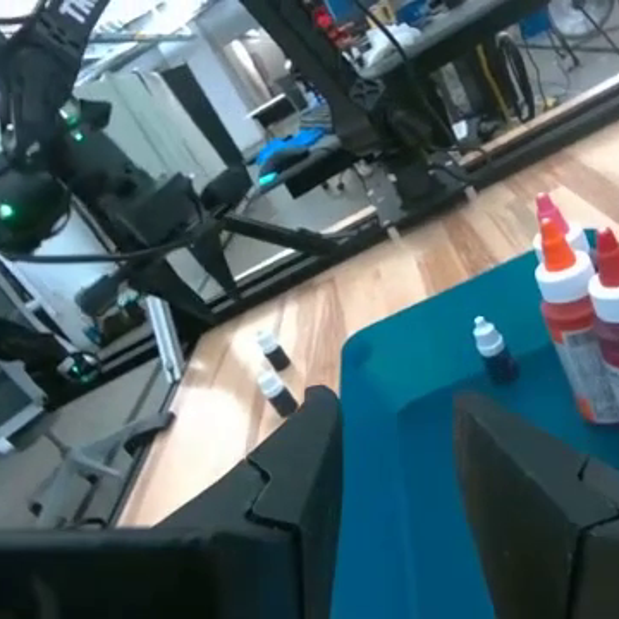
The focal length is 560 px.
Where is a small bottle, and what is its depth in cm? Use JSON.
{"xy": [501, 363], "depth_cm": 37.6}
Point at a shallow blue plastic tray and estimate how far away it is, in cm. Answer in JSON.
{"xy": [408, 575], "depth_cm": 29.3}
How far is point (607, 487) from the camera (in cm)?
6.6
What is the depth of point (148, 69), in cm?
466.9
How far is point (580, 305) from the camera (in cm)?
27.1
